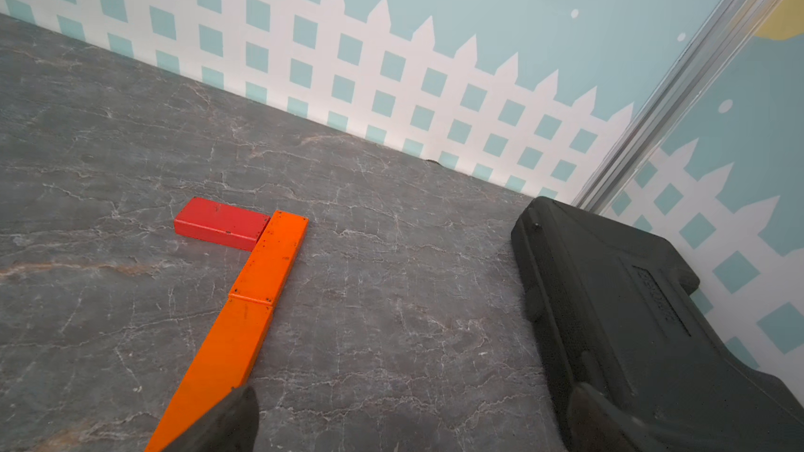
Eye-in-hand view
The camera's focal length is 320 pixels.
Can I get the width of the red block @ (211, 221)? I need it in metres. Roughly is fine. Answer in JSON. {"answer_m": 0.03}
Find the depth of the black case @ (625, 336). I need it in metres. Roughly is fine. Answer in JSON. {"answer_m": 0.23}
What's the spatial distance between the red block @ (211, 221) and the orange bar @ (218, 371)? I need it in metres. Roughly is fine. Answer in JSON. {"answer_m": 0.12}
